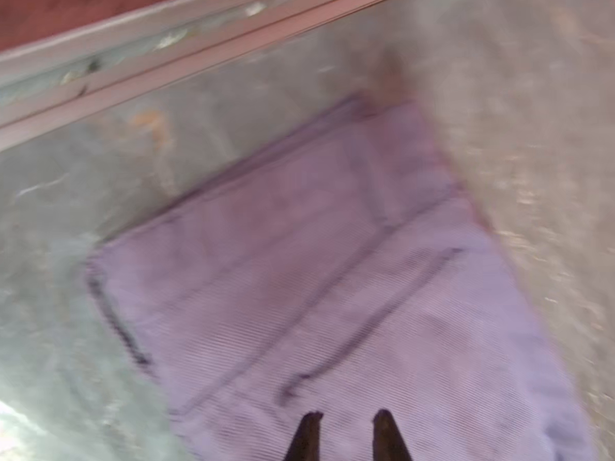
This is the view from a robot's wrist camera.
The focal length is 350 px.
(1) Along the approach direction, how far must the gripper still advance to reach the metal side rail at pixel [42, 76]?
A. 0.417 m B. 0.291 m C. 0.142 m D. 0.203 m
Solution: C.
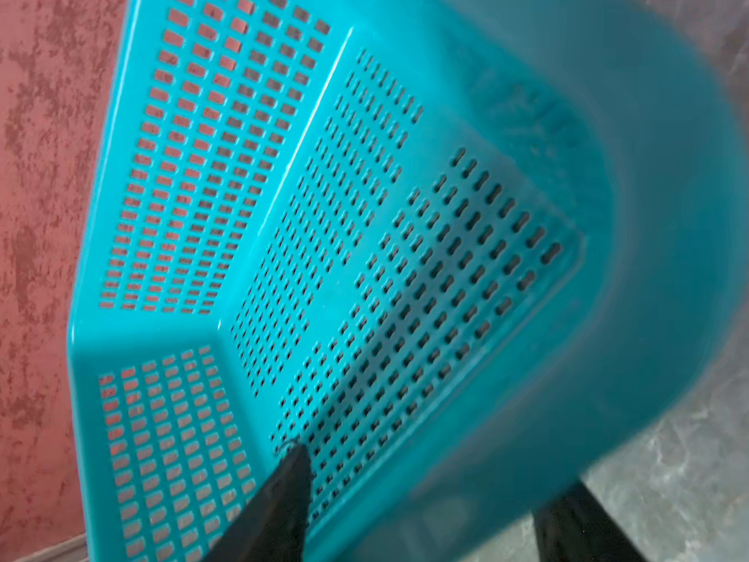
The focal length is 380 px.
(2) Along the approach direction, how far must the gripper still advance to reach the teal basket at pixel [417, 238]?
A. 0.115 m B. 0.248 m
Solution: A.
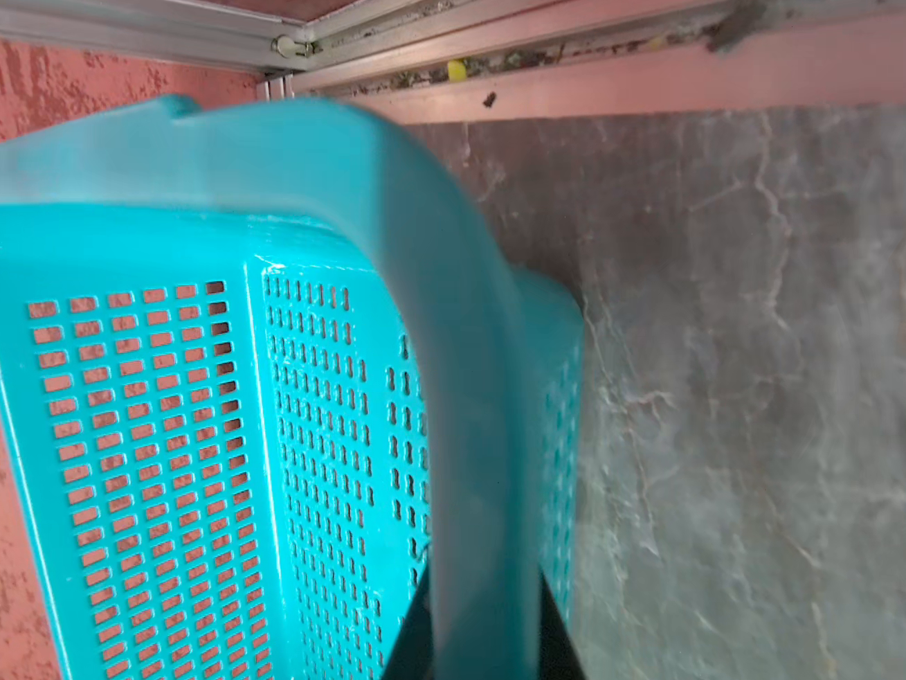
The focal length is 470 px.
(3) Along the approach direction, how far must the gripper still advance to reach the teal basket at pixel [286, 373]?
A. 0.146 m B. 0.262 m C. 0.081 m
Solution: A.
